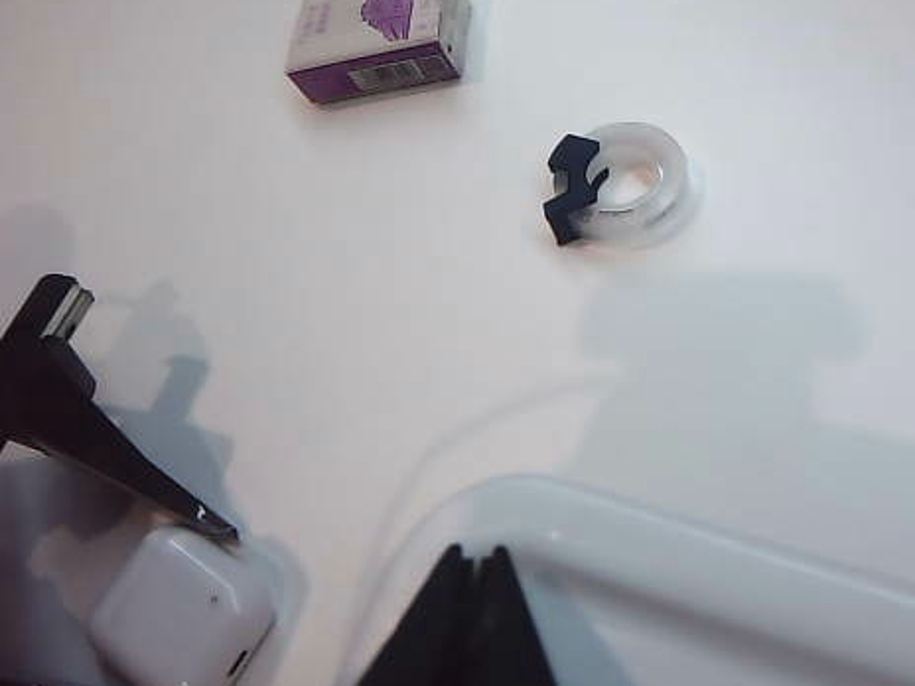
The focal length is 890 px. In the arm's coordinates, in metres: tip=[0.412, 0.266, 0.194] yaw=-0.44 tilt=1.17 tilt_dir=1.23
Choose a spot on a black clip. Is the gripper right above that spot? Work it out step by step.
Black clip: pixel (570, 186)
Where the gripper would land: below the image
Offset right in the image ≈ -0.030 m
Offset up in the image ≈ 0.176 m
Image right, in the arm's axes = (cos(yaw), sin(yaw)) = (cos(-0.44), sin(-0.44)) = (0.905, -0.426)
Image up, in the arm's axes = (-sin(yaw), cos(yaw)) = (0.426, 0.905)
Move = offset right × image right + offset up × image up = -0.030 × (0.905, -0.426) + 0.176 × (0.426, 0.905) = (0.048, 0.172) m
New position = tip + move = (0.412, 0.266) + (0.048, 0.172) = (0.460, 0.438) m
Length of the move = √(0.048² + 0.172²) = 0.179 m
Lined up (within 0.02 m)? 0.179 ≥ 0.02, so no
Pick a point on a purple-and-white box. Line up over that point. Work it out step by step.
Purple-and-white box: pixel (379, 34)
Where the gripper would land: below the image
Offset right in the image ≈ -0.116 m
Offset up in the image ≈ 0.269 m
Image right, in the arm's axes = (cos(yaw), sin(yaw)) = (cos(-0.44), sin(-0.44)) = (0.905, -0.426)
Image up, in the arm's axes = (-sin(yaw), cos(yaw)) = (0.426, 0.905)
Move = offset right × image right + offset up × image up = -0.116 × (0.905, -0.426) + 0.269 × (0.426, 0.905) = (0.010, 0.293) m
New position = tip + move = (0.412, 0.266) + (0.010, 0.293) = (0.422, 0.559) m
Length of the move = √(0.010² + 0.293²) = 0.293 m
Lined up already (within 0.02 m)? 0.293 ≥ 0.02, so no
